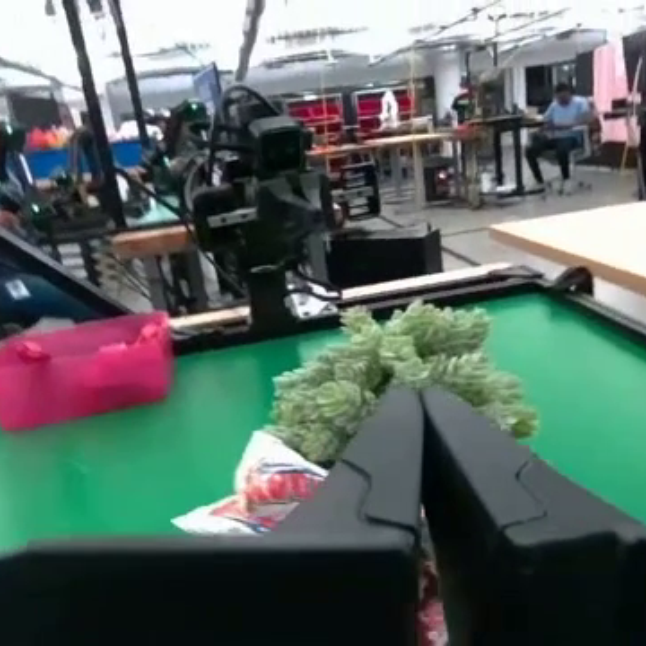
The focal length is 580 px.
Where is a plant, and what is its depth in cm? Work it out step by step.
Pixel: (383, 366)
Endpoints: (276, 395), (491, 365)
Size in pixels = √((491 - 276)² + (395 - 365)²) = 217 px
Real size ≈ 12.2 cm
Distance from the camera = focal length · real size / size in pixels = 580 · 12.2 / 217 = 32.6 cm
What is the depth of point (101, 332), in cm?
71.2
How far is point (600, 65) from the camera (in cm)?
415.1
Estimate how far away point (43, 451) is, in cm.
55.3
